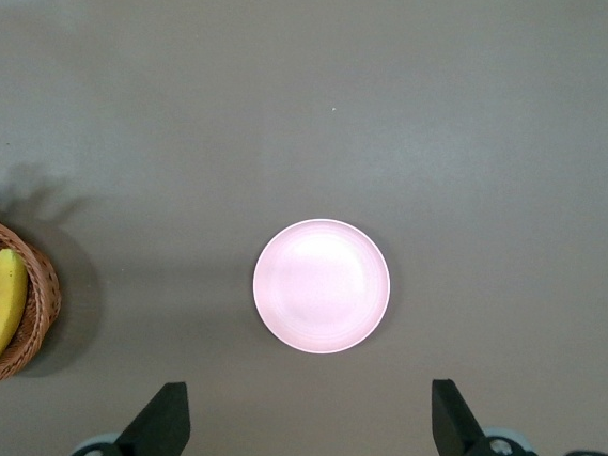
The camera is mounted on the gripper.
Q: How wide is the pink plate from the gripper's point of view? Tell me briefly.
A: The true width of the pink plate is 7.8 inches.
